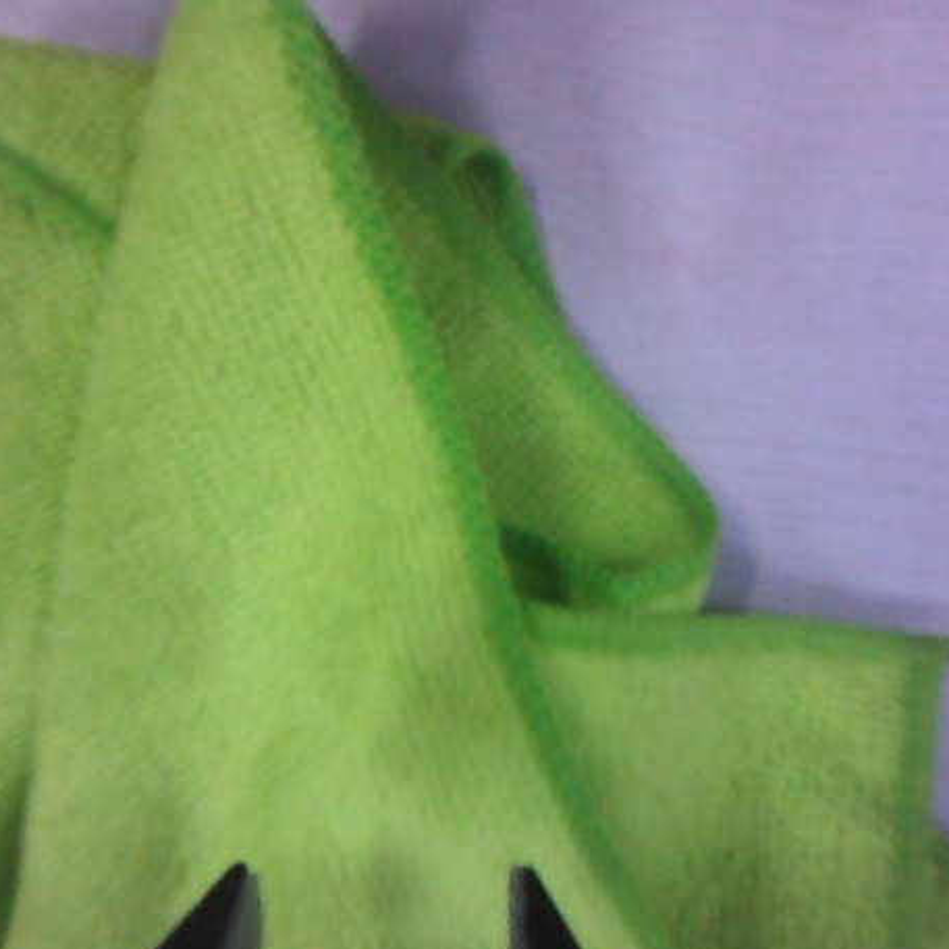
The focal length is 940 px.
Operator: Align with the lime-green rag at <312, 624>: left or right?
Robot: Left.
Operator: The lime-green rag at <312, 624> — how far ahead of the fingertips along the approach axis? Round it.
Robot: 5 centimetres.
